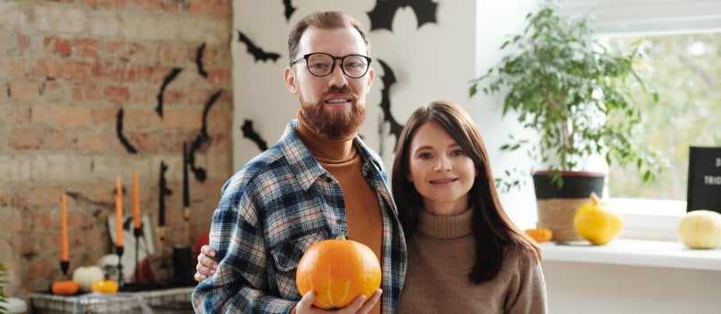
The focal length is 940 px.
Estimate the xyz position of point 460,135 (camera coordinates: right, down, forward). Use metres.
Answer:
(0.21, -0.04, 1.98)

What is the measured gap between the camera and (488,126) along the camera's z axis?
302cm

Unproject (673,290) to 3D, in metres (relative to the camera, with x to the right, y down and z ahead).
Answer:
(0.95, 0.40, 2.85)

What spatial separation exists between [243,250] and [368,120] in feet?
4.89

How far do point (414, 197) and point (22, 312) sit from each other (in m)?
1.53

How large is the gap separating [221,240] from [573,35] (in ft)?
5.30

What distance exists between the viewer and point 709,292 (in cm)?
279

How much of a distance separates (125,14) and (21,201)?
2.41ft

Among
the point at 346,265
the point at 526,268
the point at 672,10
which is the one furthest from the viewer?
the point at 672,10

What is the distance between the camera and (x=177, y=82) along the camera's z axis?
11.2 feet

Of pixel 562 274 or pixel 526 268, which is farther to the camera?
pixel 562 274

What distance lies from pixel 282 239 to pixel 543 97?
1338 mm

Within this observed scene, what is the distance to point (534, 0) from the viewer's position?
3217mm

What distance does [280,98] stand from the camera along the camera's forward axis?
346 cm

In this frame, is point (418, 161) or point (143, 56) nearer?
point (418, 161)

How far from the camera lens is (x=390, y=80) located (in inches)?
125

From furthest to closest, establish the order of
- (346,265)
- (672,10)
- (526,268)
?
(672,10)
(526,268)
(346,265)

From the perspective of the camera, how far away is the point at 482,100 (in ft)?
9.84

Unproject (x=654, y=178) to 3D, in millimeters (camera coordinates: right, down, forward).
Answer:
(909, 68, 2918)

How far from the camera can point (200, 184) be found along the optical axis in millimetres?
3494

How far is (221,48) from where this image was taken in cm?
355

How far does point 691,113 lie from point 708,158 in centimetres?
25
